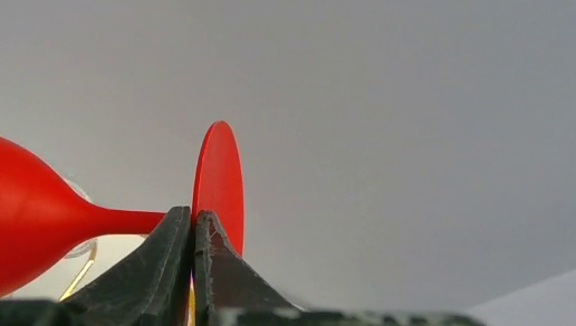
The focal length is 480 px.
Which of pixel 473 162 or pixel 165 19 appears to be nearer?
pixel 165 19

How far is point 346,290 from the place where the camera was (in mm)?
1025

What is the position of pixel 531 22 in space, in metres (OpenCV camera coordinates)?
(0.267, -0.156, 0.582)

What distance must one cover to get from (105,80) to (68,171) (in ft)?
0.640

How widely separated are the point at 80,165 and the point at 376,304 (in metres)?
0.698

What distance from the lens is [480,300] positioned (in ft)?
3.601

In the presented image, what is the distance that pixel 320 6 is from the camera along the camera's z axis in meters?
0.536

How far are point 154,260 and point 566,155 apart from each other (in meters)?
0.794

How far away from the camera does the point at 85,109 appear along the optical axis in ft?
2.007

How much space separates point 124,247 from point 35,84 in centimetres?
32.3

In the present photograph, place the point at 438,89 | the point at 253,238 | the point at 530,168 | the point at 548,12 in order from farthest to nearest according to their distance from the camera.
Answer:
the point at 253,238, the point at 530,168, the point at 438,89, the point at 548,12

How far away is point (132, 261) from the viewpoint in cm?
9.4

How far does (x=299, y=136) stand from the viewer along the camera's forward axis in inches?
26.99

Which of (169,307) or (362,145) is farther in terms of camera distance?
(362,145)

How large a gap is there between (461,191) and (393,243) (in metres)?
0.164

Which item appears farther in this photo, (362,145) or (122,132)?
(362,145)

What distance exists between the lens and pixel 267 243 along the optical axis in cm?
87.9

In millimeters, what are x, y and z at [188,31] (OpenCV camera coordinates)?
(-115, -150, 543)

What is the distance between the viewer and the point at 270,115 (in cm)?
64.9

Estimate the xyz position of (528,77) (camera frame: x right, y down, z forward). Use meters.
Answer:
(0.292, -0.105, 0.644)

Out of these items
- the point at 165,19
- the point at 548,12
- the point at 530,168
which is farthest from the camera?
the point at 530,168

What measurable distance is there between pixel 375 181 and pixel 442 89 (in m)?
0.186

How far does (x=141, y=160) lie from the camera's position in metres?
0.691
